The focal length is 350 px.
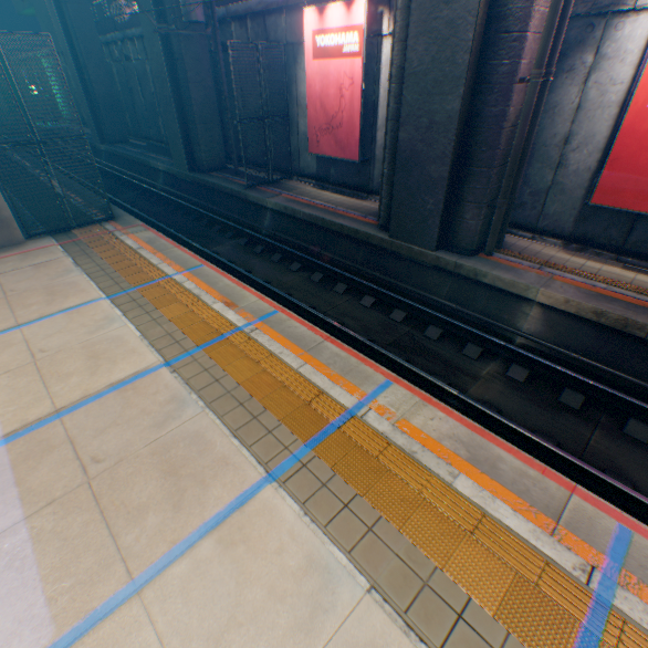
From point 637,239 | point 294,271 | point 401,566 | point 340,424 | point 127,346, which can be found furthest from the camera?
point 294,271

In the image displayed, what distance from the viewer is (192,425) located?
481cm

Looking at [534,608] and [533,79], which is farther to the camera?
[533,79]

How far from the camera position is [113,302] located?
753cm

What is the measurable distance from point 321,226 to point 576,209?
23.7ft

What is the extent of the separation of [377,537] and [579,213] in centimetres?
947

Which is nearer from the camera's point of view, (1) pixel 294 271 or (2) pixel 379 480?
(2) pixel 379 480

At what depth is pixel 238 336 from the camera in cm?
647

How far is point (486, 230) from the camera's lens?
928cm

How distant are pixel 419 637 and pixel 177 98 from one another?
1973cm

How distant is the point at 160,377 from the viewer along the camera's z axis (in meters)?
5.58

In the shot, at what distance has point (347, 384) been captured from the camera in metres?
5.48

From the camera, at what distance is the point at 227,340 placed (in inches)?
252

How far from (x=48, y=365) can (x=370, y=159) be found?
1156 centimetres

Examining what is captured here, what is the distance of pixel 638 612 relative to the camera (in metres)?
3.14

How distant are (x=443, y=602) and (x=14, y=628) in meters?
3.77

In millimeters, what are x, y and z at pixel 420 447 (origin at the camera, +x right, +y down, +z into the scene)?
(1233, 1574, 4533)

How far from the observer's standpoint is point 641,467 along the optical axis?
5.64m

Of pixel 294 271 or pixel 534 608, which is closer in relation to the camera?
pixel 534 608

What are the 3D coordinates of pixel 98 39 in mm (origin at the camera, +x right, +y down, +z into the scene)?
(-14626, -18492, 22786)

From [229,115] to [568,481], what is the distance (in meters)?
17.3

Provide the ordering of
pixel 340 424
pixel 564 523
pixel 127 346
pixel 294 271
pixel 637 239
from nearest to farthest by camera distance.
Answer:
pixel 564 523 → pixel 340 424 → pixel 127 346 → pixel 637 239 → pixel 294 271

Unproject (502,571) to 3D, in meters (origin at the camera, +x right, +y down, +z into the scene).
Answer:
(1.70, 2.36, 3.40)
